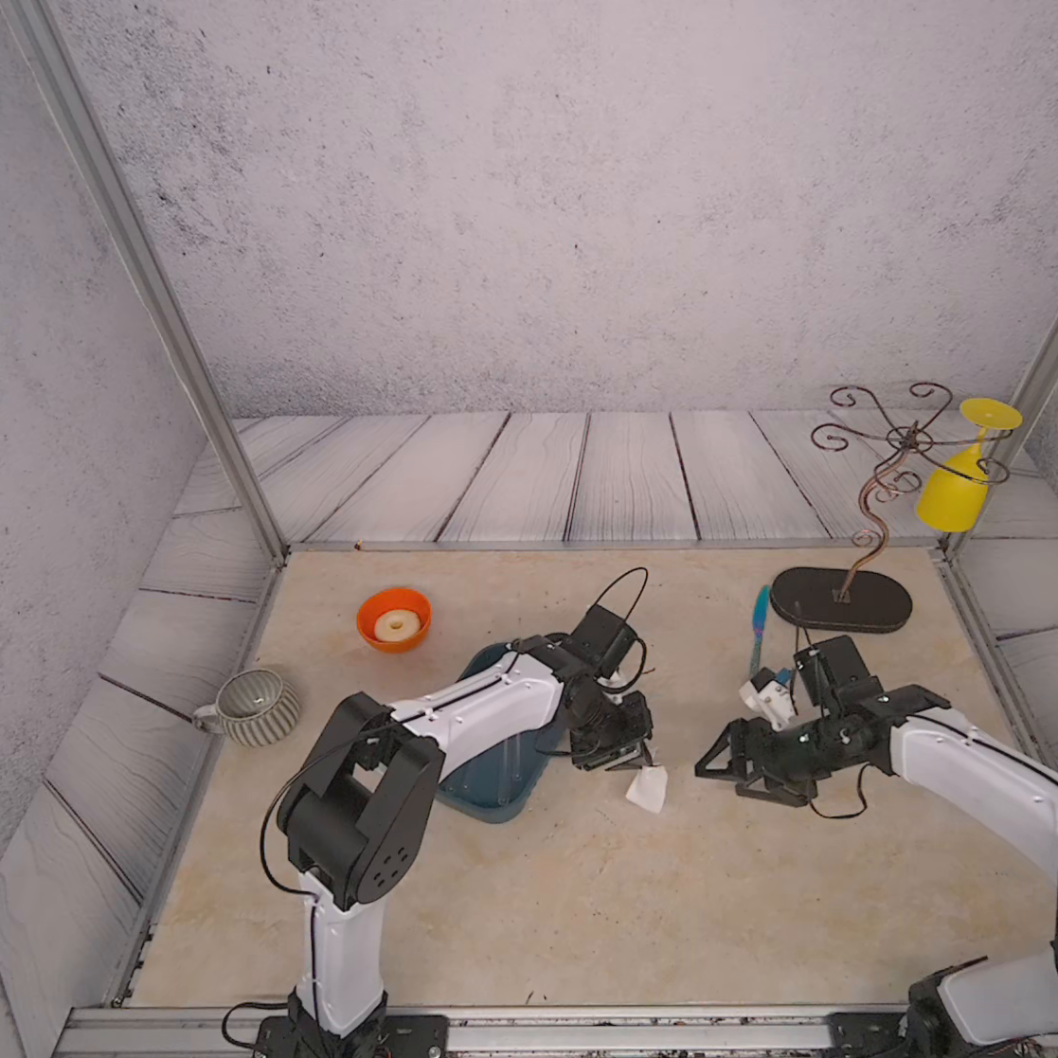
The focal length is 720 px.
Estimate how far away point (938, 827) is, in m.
0.910
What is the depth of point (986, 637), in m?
1.159
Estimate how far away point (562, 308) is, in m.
0.959
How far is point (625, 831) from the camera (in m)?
0.908
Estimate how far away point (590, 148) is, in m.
0.817
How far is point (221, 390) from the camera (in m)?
1.042
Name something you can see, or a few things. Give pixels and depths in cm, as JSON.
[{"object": "black metal scroll stand", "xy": [858, 600], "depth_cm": 112.9}, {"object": "yellow plastic goblet", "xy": [953, 497], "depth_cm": 98.8}, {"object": "grey striped ceramic mug", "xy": [240, 711], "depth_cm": 100.8}, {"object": "cream ring donut", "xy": [391, 625], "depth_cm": 107.6}]
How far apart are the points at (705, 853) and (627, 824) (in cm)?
10.2
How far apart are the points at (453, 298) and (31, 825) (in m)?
0.767
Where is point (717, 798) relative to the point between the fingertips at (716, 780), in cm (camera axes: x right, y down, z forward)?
1.9, 4.7, 9.3
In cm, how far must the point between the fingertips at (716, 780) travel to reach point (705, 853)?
11.2
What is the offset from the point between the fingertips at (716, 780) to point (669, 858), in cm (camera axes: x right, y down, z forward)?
-5.1, 10.6, 3.9
